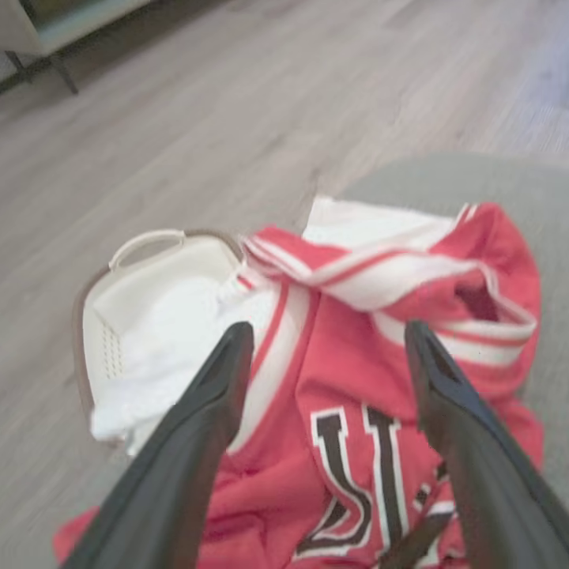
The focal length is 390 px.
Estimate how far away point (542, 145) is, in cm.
83.8
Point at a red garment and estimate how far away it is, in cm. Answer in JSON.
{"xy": [469, 275], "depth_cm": 14.4}
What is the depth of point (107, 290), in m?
0.560
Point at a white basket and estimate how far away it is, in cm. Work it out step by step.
Pixel: (125, 287)
Edges: (75, 364), (207, 230)
Span in the image = √((207 - 75)² + (364 - 230)²) = 188 px
Actual span ≈ 25.9 cm
Depth = focal length × actual span / span in the image = 390 × 25.9 / 188 = 53.7 cm
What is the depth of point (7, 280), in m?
0.828
